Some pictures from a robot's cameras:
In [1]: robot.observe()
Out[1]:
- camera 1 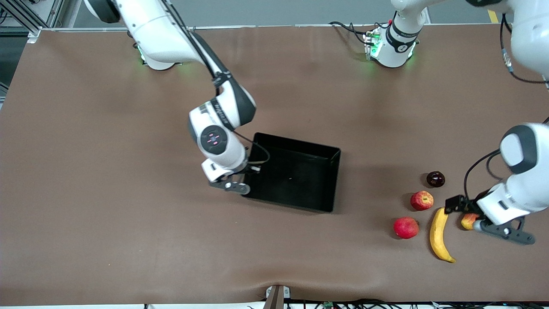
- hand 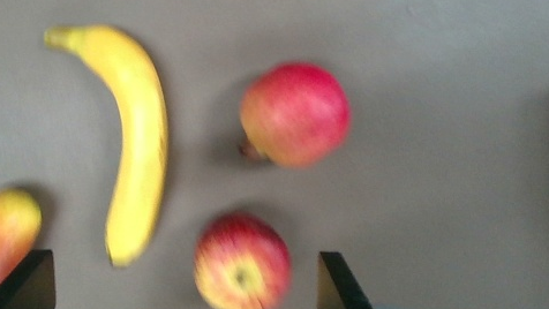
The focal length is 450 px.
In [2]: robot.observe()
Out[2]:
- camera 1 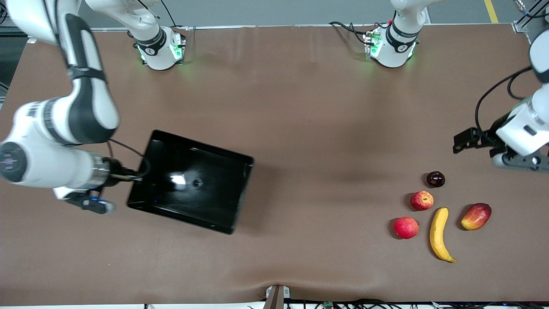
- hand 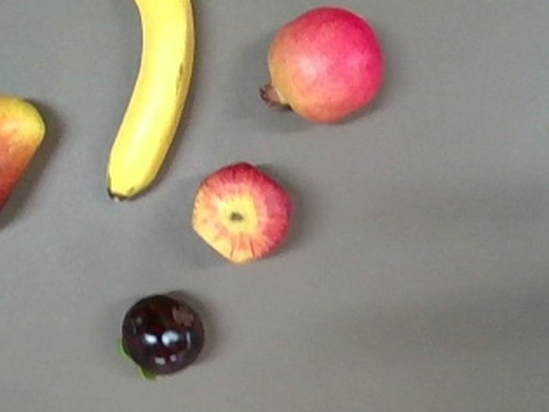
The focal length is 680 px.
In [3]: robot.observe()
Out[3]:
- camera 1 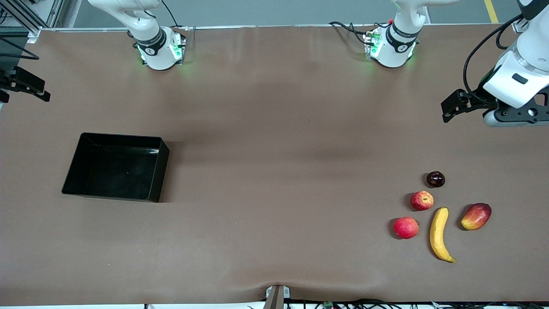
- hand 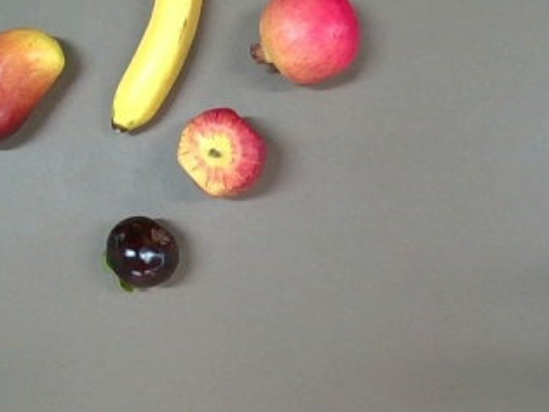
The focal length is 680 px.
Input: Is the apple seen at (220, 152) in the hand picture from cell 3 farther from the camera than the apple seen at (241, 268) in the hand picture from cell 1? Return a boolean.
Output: true
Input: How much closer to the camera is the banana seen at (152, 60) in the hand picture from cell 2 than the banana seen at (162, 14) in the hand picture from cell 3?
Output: 0.074 m
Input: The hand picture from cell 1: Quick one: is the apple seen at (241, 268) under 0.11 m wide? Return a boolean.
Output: true
